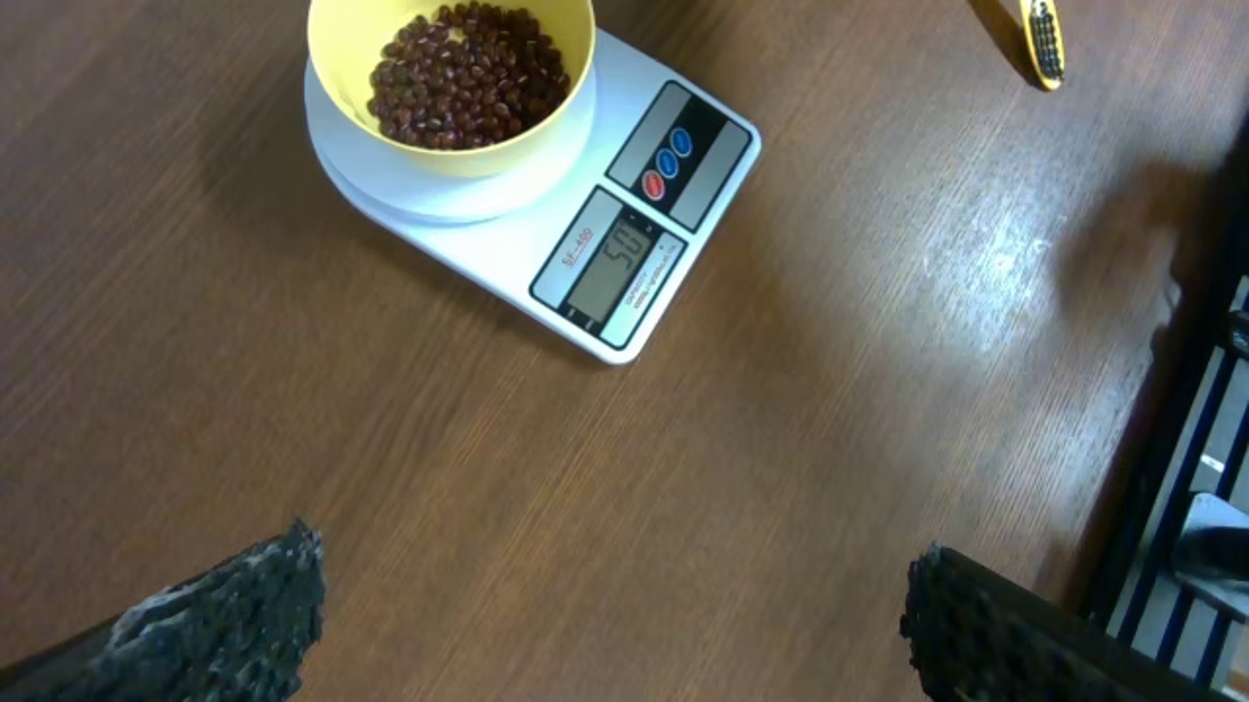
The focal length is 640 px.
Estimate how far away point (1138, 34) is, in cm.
39.5
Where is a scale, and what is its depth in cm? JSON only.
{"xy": [574, 233], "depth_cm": 31.7}
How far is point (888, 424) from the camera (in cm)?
33.2
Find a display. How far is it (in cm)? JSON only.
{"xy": [627, 244], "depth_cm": 32.1}
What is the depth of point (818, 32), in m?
0.378
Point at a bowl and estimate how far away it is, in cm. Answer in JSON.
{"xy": [348, 59], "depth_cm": 28.1}
